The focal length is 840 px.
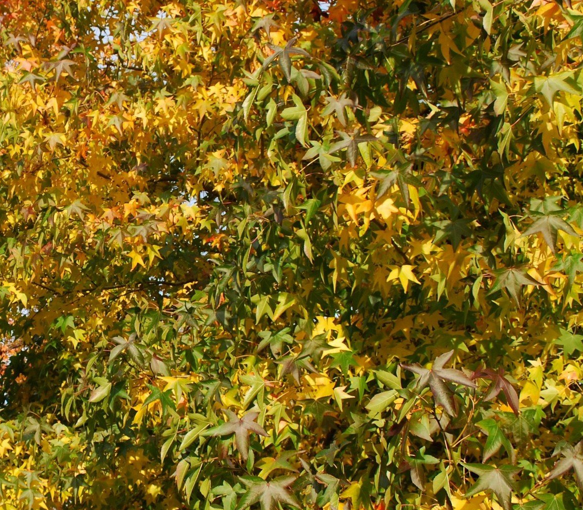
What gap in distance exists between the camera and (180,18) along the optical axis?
662 centimetres

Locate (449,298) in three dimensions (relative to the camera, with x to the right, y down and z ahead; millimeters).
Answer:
(814, 229, 4439)

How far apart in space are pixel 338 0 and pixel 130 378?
10.5 feet

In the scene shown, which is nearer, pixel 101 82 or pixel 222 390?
pixel 222 390

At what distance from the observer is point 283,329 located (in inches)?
190

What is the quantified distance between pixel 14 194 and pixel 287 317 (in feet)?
9.05

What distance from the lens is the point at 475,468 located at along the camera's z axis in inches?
131

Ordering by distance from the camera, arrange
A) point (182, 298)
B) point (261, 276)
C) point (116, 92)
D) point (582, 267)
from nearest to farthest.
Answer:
1. point (582, 267)
2. point (261, 276)
3. point (116, 92)
4. point (182, 298)

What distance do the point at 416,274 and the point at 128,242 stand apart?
256 cm

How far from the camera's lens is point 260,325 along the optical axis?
5.29 m

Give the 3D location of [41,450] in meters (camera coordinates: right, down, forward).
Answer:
(-2.08, 1.63, 6.82)

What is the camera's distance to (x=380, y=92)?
16.7 ft

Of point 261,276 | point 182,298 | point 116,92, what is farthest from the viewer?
point 182,298

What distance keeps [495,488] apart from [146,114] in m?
4.18

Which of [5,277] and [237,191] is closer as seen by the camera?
[237,191]

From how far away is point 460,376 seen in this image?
3430 mm

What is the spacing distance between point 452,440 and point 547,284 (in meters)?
0.88

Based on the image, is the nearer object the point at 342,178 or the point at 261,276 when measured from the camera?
the point at 342,178

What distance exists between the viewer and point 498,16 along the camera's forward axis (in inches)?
170

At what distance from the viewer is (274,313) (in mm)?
4826

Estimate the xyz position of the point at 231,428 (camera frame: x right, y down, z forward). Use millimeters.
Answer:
(-273, 790, 3798)

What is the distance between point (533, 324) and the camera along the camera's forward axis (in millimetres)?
4986

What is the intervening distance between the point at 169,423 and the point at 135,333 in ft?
2.19
